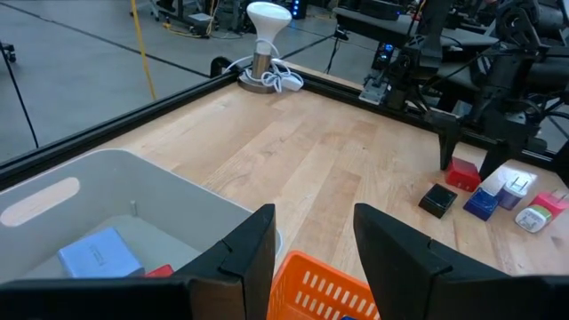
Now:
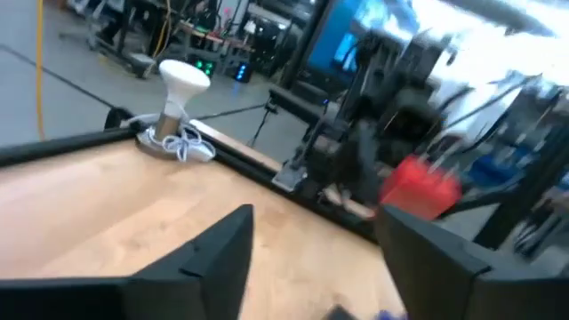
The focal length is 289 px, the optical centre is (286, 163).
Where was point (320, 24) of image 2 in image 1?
out of view
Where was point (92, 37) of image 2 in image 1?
[155, 8]
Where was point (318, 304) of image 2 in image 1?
[418, 185]
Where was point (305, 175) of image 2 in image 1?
[389, 89]
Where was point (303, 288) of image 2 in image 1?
[403, 176]
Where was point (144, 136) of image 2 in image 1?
[244, 77]
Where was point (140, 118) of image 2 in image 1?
[236, 63]
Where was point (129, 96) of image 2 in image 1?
[198, 56]
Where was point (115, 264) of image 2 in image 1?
[260, 165]
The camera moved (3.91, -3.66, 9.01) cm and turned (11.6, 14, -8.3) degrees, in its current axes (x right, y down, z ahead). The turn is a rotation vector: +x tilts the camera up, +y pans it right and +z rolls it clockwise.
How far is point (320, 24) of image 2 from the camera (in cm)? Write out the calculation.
Match in image 1: out of view, so can't triangulate
Depth: about 95.0 cm
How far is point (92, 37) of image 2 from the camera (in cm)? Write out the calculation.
Match in image 1: (155, 8)
Lens distortion: small
With the camera's turn undone = (155, 8) rotated by (-11.6, -14, 8.3) degrees = (98, 39)
Parallax in x = 98 - 92 = 6 px, too small to triangulate
Depth: about 400.8 cm
